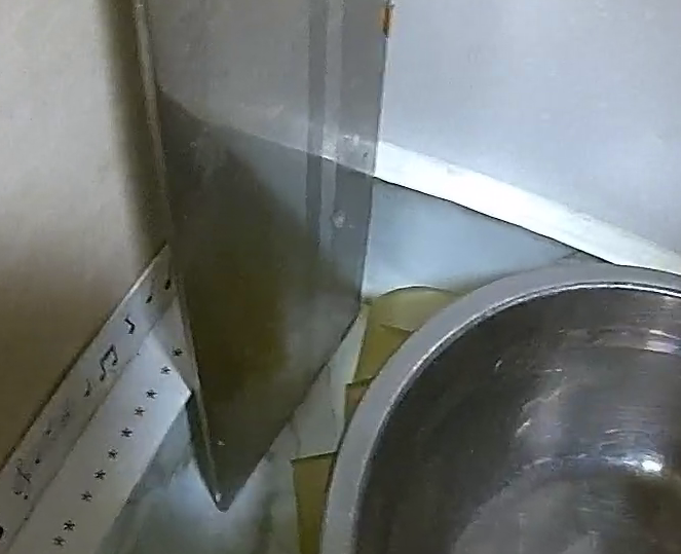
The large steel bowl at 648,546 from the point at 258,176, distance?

The segment joining the large steel bowl at 648,546 and the point at 258,176 has a length of 156 millimeters.

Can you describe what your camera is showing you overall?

A shiny round metal vessel fills the lower right, with some olive-yellow flat pieces showing beside its rim. A flat grey panel narrowing to a point hangs down near the middle. Pale walls stand behind, and white material printed with music notes and star-like marks is at the lower left.

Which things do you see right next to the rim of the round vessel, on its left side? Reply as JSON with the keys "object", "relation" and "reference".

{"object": "olive-yellow flat pieces", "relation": "next to", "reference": "round vessel"}

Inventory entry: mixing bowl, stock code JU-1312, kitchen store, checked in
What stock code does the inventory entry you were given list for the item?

The stock code listed is JU-1312.

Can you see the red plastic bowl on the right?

The bowl on the right is shiny grey metal, not red plastic.

